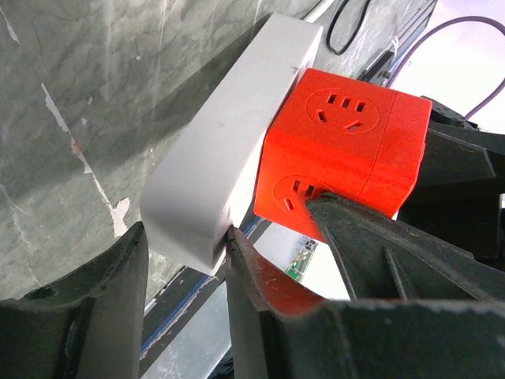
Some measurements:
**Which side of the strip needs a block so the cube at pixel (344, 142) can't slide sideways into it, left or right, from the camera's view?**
right

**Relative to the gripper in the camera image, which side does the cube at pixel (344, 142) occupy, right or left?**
right

